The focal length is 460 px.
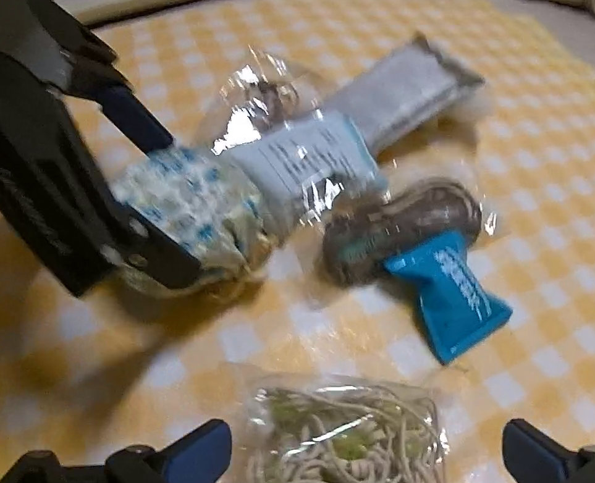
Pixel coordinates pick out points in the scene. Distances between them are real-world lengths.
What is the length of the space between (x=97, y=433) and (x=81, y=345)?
50 millimetres

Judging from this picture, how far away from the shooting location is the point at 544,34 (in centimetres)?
55.3

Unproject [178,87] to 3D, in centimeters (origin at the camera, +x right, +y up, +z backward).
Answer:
(-10.3, 13.2, -36.8)

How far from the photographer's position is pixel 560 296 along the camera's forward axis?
0.880ft

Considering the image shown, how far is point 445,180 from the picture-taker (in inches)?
12.17

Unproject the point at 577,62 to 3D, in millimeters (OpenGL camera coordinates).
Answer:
(361, 259, -507)

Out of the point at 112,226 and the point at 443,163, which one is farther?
the point at 443,163

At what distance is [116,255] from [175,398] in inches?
3.49

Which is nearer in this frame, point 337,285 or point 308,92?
point 337,285

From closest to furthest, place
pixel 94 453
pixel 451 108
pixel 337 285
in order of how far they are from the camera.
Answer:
pixel 94 453 → pixel 337 285 → pixel 451 108

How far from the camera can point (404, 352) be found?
23.4cm

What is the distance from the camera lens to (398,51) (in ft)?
1.171

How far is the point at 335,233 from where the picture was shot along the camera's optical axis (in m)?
0.272

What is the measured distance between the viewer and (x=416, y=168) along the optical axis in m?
0.332

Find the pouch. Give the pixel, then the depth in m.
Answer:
(188, 209), 0.221 m

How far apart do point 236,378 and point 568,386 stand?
186 mm

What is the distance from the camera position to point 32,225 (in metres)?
0.132

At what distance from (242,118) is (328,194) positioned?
0.095m
